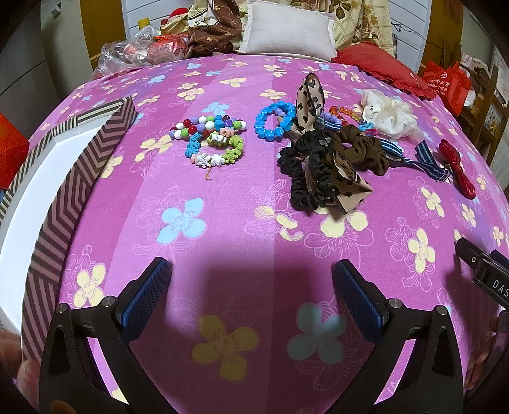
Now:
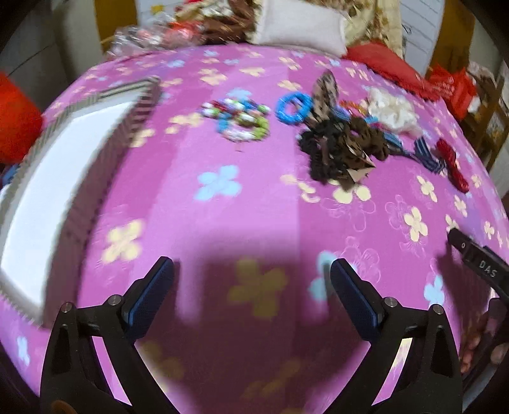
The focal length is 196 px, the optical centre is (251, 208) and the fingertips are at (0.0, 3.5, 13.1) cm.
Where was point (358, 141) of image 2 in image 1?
[349, 158]
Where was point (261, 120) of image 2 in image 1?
[235, 140]
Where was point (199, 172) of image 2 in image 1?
[163, 208]
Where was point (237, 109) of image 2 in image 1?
[207, 128]
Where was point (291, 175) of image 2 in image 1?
[268, 207]
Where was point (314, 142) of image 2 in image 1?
[297, 161]
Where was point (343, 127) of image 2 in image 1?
[330, 142]
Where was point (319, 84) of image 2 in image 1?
[302, 90]
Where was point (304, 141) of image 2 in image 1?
[285, 161]
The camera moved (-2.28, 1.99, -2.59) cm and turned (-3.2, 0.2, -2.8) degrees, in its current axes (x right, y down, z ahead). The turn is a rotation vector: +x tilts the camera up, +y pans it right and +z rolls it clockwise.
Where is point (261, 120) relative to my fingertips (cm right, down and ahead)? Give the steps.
Same point in image 1: (235, 140)
Lens distortion: too large to triangulate
Depth by eye: about 19.1 cm
Right of the camera: about 1.1 cm
Down from the camera: about -9.2 cm
From the fingertips = (right, down, depth) - fingertips = (1.1, -9.2, 19.1) - (0.0, 3.5, 13.1) = (1.1, -12.7, 6.0) cm
Would closing now pinch that exact spot? no
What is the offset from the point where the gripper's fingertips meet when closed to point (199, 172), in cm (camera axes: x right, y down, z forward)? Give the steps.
Same point in image 1: (163, 208)
Lens distortion: too large to triangulate
Depth by eye: about 16.5 cm
Right of the camera: about -4.6 cm
Down from the camera: about -3.1 cm
From the fingertips = (right, down, depth) - fingertips = (-4.6, -3.1, 16.5) - (0.0, 3.5, 13.1) = (-4.6, -6.6, 3.4) cm
Would closing now pinch that exact spot? no
